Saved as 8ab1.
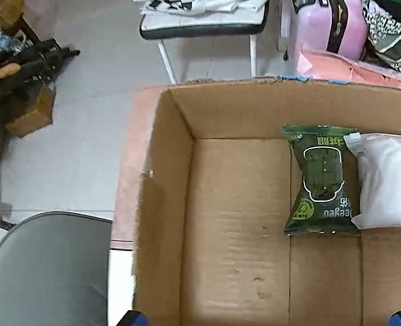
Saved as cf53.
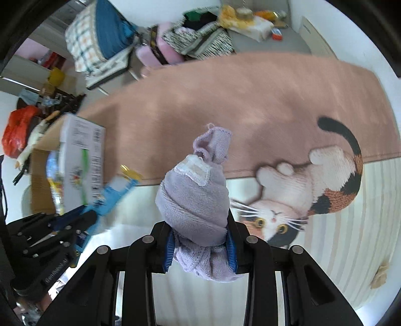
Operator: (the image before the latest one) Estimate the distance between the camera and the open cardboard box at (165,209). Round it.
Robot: It's about 28 centimeters away.
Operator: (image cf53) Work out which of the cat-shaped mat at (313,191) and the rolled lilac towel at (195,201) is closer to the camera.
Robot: the rolled lilac towel
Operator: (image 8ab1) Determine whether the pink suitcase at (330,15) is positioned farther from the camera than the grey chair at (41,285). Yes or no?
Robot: Yes
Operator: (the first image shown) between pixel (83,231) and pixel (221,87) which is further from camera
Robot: Pixel (83,231) is further away.
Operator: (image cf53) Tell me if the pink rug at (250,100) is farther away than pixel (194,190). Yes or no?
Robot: Yes
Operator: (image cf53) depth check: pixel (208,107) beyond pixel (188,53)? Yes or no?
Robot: No
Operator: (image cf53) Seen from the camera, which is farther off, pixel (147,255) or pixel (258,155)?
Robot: The more distant is pixel (258,155).
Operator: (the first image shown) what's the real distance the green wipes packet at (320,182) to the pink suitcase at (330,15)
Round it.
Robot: Approximately 71 centimeters.
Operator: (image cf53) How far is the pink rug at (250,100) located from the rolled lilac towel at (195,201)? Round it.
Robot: Best guess: 21 centimeters.
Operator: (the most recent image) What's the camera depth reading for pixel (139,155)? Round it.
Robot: Looks like 27 centimeters.
